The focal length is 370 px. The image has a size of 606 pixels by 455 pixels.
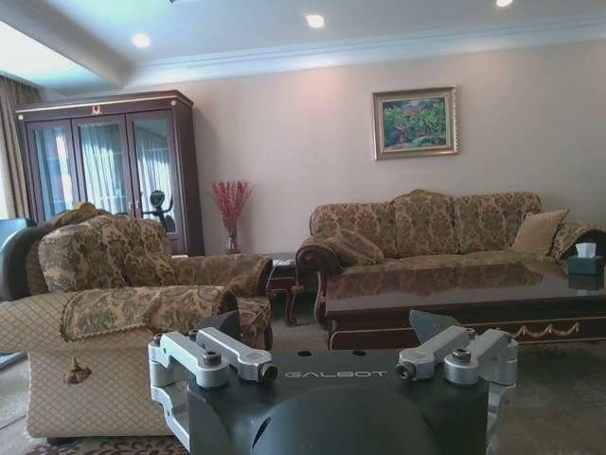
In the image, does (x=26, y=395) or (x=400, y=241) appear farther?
(x=400, y=241)

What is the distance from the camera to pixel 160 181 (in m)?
3.438

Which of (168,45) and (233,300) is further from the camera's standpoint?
(168,45)

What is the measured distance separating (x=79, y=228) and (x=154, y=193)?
1885 millimetres

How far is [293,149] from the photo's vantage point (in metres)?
3.691

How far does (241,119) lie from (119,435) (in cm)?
292.1

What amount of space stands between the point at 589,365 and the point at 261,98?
3288 mm

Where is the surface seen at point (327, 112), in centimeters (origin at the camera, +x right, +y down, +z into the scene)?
(22.1, -118.0, 364.2)

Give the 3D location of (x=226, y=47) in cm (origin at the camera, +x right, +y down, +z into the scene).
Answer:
(-73.8, -176.2, 352.6)

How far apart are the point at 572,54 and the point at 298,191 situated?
2.852 metres

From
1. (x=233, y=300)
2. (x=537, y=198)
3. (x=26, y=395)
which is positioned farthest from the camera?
(x=537, y=198)

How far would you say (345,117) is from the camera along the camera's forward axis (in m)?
3.633

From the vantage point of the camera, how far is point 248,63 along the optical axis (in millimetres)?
3660

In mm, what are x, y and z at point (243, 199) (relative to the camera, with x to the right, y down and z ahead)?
(-598, -332, 3687)

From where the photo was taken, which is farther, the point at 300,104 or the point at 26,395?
the point at 300,104

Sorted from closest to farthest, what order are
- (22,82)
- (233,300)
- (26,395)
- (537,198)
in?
(233,300) < (26,395) < (537,198) < (22,82)

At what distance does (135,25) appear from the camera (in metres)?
2.995

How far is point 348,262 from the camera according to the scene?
9.590 ft

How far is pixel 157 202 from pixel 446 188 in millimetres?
2750

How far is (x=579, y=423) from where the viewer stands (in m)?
1.509

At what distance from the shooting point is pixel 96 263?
1.631 m

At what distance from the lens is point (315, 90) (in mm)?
3635

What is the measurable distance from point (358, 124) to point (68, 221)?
2.672 metres
